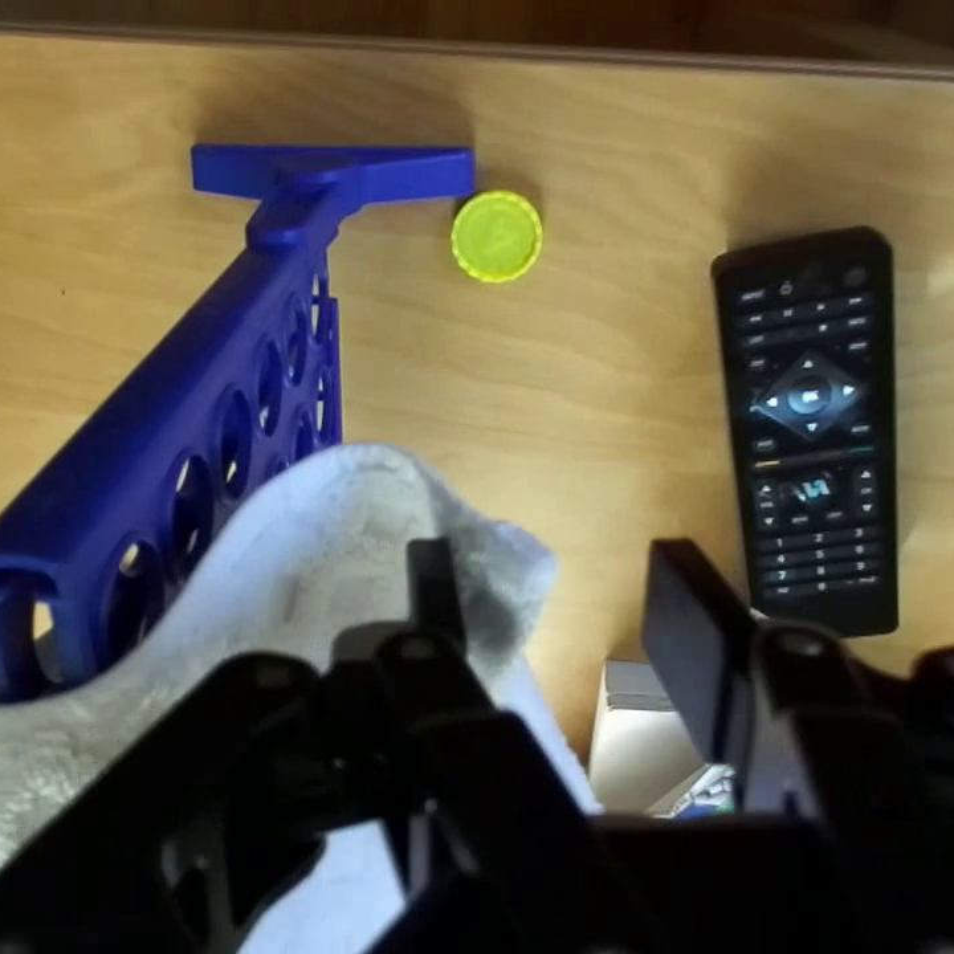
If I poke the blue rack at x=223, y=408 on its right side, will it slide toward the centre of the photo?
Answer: no
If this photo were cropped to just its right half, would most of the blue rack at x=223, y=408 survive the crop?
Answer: no
